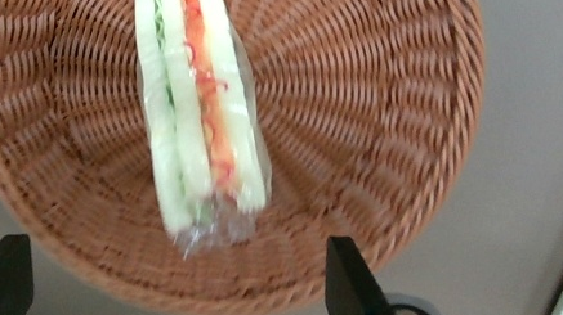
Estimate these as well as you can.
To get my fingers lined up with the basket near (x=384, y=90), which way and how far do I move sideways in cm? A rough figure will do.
Right by 12 cm.
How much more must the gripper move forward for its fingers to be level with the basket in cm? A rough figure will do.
16 cm.
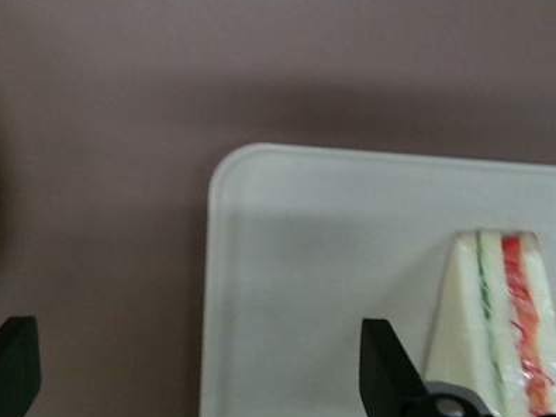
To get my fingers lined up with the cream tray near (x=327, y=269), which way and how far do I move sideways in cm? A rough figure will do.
Right by 7 cm.
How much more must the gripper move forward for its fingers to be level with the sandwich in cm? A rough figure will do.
13 cm.
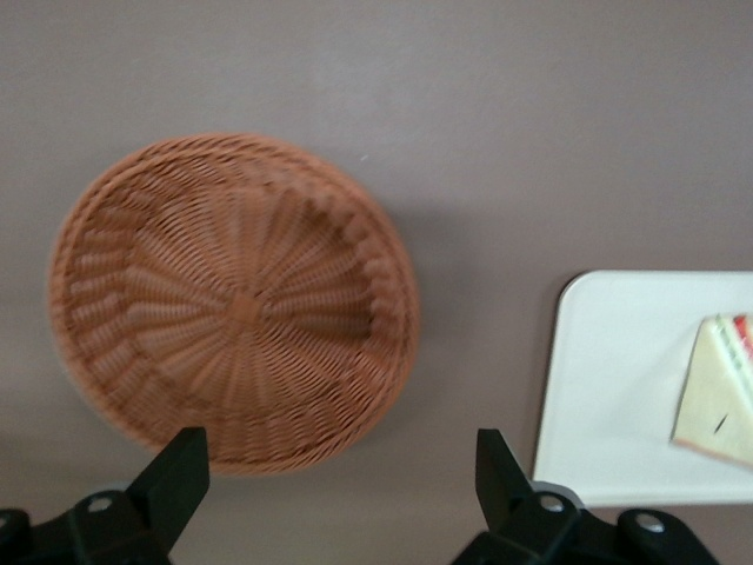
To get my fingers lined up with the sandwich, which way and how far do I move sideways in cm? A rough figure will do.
Right by 34 cm.
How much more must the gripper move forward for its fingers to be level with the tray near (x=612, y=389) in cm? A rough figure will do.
29 cm.
